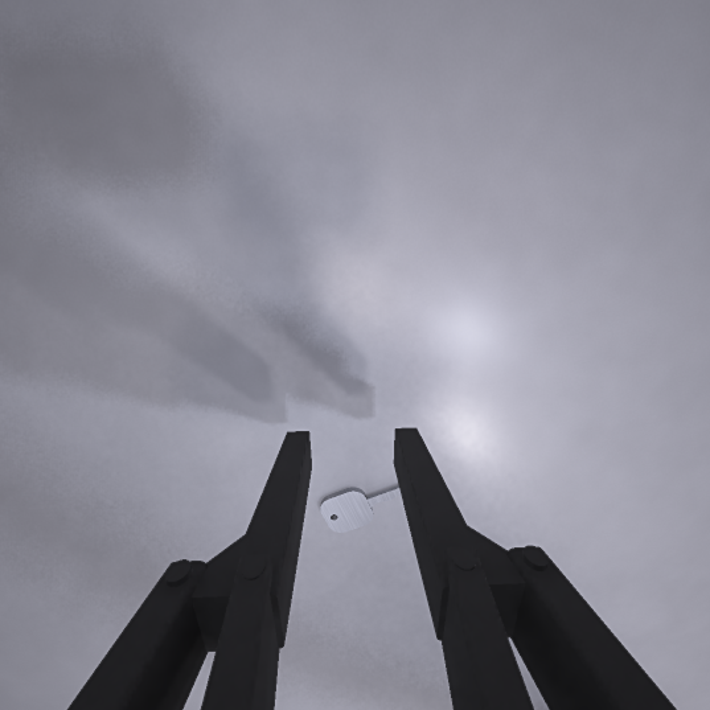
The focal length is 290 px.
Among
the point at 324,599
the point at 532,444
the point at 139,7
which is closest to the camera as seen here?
the point at 139,7

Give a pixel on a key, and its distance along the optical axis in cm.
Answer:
[352, 508], 15.3 cm

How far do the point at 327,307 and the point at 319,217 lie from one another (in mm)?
34

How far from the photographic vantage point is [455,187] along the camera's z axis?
0.111 metres

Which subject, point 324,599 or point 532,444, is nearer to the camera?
point 532,444

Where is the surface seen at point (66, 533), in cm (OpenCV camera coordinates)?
(-15.0, 9.2, 14.9)

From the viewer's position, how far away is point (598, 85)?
104 millimetres

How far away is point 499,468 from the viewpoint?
6.14 inches

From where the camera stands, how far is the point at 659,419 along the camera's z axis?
153 mm

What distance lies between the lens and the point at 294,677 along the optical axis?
203mm

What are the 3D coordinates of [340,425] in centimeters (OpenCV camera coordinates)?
(-0.7, 3.4, 14.0)

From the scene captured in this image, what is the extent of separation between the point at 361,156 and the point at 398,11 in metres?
0.041

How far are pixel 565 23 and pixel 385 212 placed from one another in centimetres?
8.0

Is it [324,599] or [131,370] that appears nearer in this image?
[131,370]

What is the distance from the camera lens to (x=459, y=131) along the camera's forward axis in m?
0.105

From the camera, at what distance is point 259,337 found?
12.4 cm

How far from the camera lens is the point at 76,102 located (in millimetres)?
95
